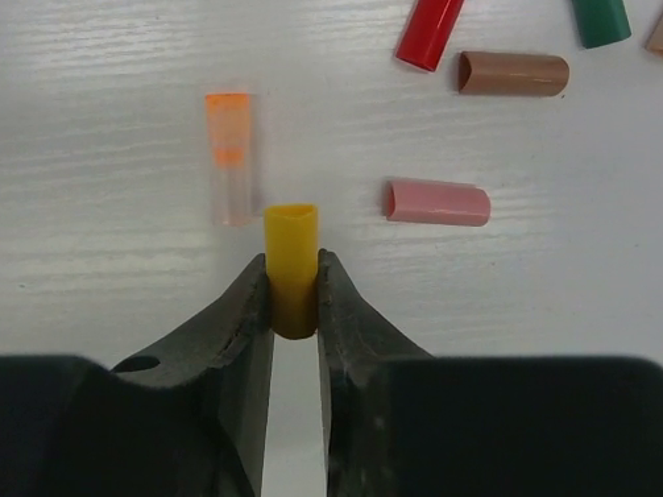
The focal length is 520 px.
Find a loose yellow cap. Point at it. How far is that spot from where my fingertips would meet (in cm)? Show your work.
Where the fingertips would meet: at (296, 266), depth ≈ 14.9 cm
Loose yellow cap: at (290, 232), depth ≈ 12.3 cm
Ahead = object depth - fingertip depth = 12.3 - 14.9 = -2.6 cm
Right of the fingertips ≈ 0.0 cm
Down from the fingertips ≈ -1.1 cm
Distance = √(ahead² + right² + down²) = √((-2.6)² + 0.0² + (-1.1)²) = 2.8 cm
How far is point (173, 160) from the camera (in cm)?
15.8
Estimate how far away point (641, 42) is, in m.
0.159
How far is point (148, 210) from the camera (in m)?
0.161
